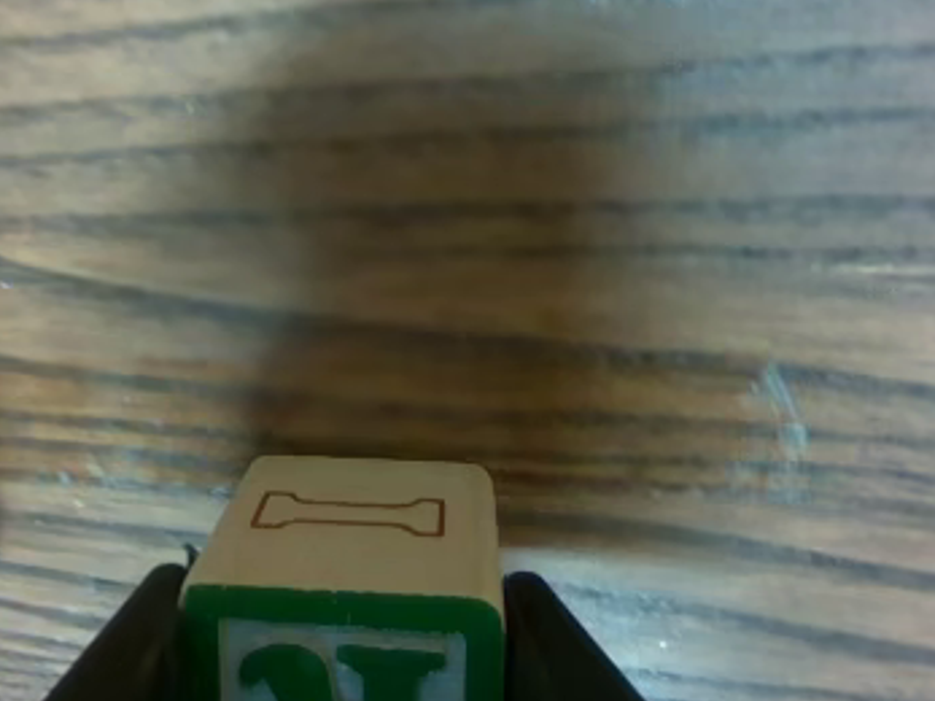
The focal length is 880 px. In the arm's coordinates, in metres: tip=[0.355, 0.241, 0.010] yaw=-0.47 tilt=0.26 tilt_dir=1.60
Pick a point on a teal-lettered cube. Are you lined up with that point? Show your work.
Teal-lettered cube: at (340, 594)
Going straight down, the gripper lands at: (370, 616)
Error right in the picture: about -0.001 m
Error up in the picture: about 0.012 m
Picture right, in the arm's axes = (cos(yaw), sin(yaw)) = (cos(-0.47), sin(-0.47)) = (0.892, -0.453)
Picture up, in the arm's axes = (-sin(yaw), cos(yaw)) = (0.453, 0.892)
Move = error right * picture right + error up * picture up = -0.001 * (0.892, -0.453) + 0.012 * (0.453, 0.892) = (0.005, 0.011) m
Target = tip + move = (0.355, 0.241) + (0.005, 0.011) = (0.360, 0.252) m
Distance to move = sqrt(0.005^2 + 0.011^2) = 0.012 m
Lined up (within 0.02 m)? 0.012 < 0.02, so yes
